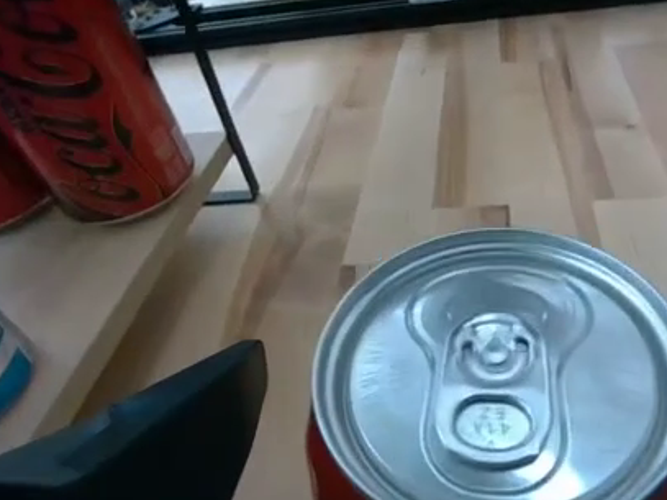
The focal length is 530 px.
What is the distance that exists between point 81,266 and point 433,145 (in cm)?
21.3

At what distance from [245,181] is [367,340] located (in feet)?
0.940

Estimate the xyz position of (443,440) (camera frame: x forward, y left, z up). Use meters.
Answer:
(0.068, -0.015, -0.025)

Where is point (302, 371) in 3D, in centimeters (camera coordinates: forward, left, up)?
(23.4, 1.3, -5.3)

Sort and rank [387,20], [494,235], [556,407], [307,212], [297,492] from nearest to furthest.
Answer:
[556,407]
[494,235]
[297,492]
[307,212]
[387,20]

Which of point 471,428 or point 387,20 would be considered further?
point 387,20

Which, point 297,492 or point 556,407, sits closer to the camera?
point 556,407

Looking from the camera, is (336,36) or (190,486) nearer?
(190,486)

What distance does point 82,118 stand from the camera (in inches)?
8.99

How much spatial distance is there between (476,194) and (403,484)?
24.9 centimetres

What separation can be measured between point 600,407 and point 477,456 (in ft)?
0.061

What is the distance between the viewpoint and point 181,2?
277 mm

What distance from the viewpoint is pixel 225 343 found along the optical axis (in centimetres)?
25.9

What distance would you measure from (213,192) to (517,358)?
0.997 ft

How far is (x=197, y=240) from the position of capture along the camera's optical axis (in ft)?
1.069

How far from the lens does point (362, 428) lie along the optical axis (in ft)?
0.244

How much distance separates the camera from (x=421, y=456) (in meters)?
0.069

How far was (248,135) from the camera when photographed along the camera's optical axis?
0.410 metres

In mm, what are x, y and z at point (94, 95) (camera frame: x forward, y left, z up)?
(226, 92, 60)

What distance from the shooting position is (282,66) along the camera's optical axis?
1.627 ft

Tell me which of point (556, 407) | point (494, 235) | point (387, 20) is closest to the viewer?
point (556, 407)

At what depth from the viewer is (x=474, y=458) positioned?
0.066m

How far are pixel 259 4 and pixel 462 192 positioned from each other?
0.388 meters
